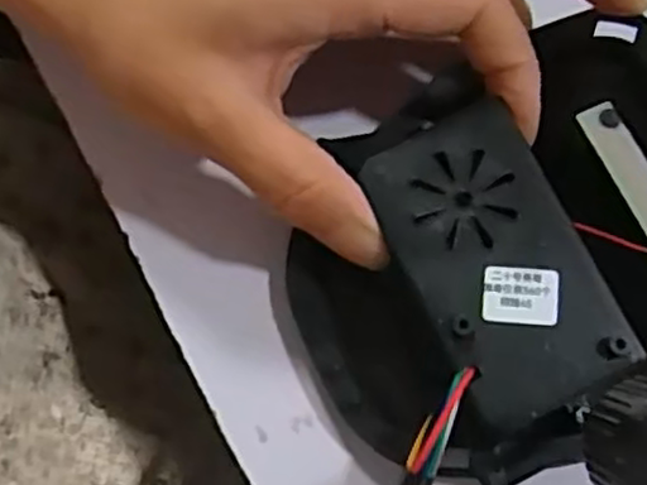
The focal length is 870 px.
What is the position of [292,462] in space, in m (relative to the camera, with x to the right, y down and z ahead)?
(-0.009, 0.066, 0.261)

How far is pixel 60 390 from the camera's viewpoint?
323 mm

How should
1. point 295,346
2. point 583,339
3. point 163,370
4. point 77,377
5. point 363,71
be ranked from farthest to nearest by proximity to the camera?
point 163,370 > point 77,377 > point 363,71 > point 295,346 > point 583,339

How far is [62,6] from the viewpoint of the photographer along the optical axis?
24.9cm

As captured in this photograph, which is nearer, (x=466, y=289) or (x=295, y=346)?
(x=466, y=289)

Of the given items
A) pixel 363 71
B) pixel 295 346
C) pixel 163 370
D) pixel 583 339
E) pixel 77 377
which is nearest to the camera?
pixel 583 339

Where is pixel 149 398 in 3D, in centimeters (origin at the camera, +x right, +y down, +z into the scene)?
(-7.1, 6.4, 36.3)

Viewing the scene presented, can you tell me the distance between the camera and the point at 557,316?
0.231 m

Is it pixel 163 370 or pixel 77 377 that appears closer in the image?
pixel 77 377

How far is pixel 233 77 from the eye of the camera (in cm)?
23.7

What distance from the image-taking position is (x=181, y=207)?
285 millimetres

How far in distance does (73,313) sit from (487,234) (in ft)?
0.596

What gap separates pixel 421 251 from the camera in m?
0.240

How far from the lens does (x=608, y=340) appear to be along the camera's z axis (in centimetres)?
22.7

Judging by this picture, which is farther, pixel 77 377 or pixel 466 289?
pixel 77 377

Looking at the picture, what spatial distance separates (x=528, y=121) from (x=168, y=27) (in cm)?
10.3

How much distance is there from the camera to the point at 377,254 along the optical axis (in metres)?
0.248

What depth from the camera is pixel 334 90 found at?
29.1 cm

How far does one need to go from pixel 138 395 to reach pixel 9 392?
0.071 metres

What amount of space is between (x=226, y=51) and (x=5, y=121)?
196mm

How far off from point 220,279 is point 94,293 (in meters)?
0.103

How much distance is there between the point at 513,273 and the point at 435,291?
22 millimetres

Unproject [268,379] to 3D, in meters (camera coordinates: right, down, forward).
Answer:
(-0.017, 0.042, 0.269)
